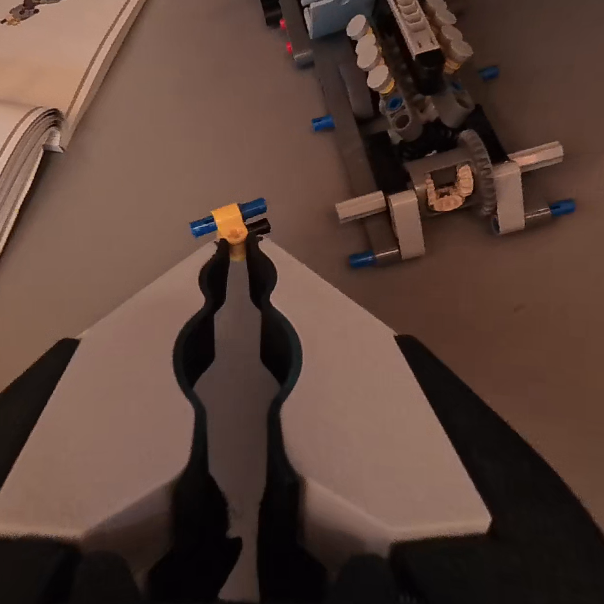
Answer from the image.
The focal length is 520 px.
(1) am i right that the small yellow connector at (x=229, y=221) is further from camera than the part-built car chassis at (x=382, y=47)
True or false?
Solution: false
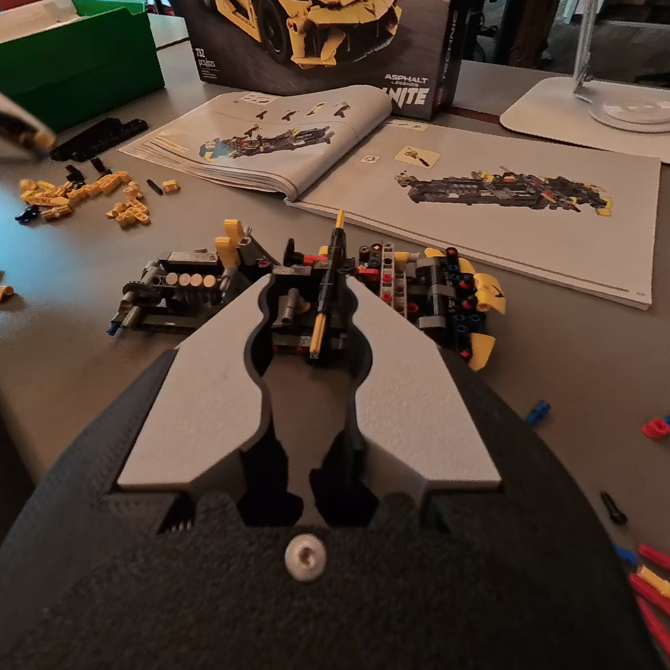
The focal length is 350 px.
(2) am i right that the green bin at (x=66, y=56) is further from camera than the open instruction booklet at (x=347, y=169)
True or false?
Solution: true
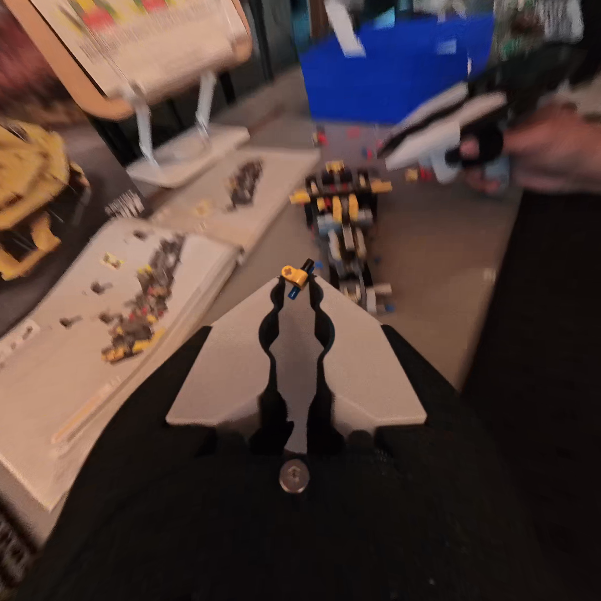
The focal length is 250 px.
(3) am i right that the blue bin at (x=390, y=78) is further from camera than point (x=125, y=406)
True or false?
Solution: true
